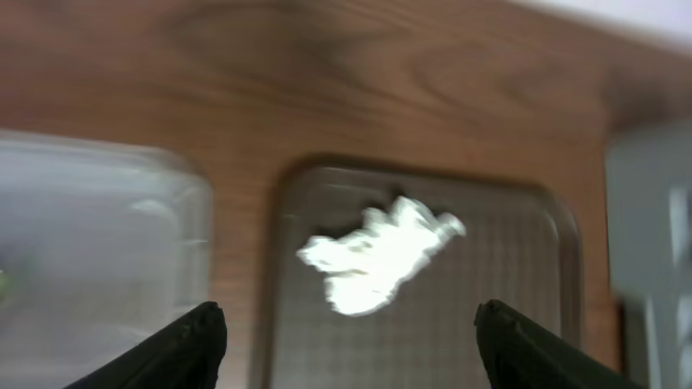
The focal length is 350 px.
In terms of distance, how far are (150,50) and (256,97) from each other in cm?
8.3

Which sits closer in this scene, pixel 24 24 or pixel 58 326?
pixel 58 326

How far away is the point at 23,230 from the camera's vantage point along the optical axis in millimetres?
219

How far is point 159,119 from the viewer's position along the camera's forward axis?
0.840 ft

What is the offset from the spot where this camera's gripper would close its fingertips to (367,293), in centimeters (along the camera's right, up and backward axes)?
(1.6, -4.6, -18.8)

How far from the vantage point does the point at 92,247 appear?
0.23 m

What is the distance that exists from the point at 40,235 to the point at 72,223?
0.72 inches

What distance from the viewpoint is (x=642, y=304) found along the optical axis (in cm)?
33.8

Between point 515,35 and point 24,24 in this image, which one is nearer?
point 24,24

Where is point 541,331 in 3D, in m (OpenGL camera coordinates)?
(0.040, -0.029, -0.073)

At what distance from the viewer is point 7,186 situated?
21.9 cm

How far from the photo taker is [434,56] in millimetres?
334

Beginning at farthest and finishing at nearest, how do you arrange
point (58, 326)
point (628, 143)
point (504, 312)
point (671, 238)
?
point (628, 143)
point (671, 238)
point (58, 326)
point (504, 312)

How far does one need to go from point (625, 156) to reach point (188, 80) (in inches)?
16.62

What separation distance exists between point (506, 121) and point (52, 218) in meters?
0.38

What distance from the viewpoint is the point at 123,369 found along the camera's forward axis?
0.06 m

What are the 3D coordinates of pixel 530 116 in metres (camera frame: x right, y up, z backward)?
(0.187, 0.081, -0.360)

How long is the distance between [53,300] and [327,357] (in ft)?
0.61

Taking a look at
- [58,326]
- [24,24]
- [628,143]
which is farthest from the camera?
[628,143]

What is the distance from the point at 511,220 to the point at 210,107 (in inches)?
11.25

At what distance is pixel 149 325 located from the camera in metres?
0.23

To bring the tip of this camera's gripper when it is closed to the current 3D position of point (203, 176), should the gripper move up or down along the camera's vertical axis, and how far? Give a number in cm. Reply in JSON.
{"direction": "up", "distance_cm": 4.7}

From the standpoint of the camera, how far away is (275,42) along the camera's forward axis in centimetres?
29.0

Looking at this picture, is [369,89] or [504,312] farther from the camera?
[369,89]

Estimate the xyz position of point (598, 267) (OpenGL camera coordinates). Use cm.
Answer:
(26.0, -7.6, -36.2)

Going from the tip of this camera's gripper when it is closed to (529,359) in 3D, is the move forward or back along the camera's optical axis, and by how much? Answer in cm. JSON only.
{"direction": "back", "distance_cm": 2.5}

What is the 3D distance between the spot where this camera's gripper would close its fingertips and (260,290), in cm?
18.2
